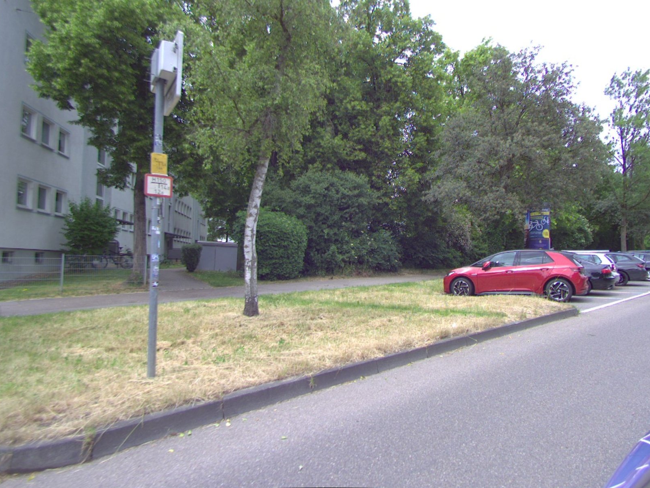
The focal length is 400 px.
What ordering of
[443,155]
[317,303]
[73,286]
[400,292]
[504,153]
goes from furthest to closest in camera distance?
[443,155], [504,153], [73,286], [400,292], [317,303]

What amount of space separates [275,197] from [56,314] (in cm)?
1161

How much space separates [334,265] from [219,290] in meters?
7.20

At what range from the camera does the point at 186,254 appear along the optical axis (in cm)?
1910

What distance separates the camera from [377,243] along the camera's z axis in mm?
21096

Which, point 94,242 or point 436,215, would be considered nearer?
point 94,242

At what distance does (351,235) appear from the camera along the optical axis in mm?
20441

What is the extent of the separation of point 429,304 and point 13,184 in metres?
15.0

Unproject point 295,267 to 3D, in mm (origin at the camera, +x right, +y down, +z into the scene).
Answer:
(-1274, 1016, 17915)

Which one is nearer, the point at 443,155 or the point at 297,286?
the point at 297,286

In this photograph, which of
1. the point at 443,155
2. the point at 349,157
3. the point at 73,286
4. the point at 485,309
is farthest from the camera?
the point at 349,157

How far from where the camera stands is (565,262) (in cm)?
1164

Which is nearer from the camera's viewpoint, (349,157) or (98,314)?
(98,314)

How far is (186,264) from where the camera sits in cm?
1914

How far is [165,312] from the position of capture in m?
8.31

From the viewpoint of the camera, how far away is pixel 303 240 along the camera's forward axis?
58.9 ft

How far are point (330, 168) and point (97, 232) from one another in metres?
10.8

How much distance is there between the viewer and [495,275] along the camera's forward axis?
41.1 ft

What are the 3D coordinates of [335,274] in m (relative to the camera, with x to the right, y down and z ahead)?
(0.51, 1.42, 19.37)

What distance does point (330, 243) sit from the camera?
19602mm

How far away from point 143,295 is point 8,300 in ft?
10.8

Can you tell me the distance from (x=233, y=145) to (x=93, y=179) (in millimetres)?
16708

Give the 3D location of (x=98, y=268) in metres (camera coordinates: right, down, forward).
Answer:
(-10.47, 1.08, 18.75)
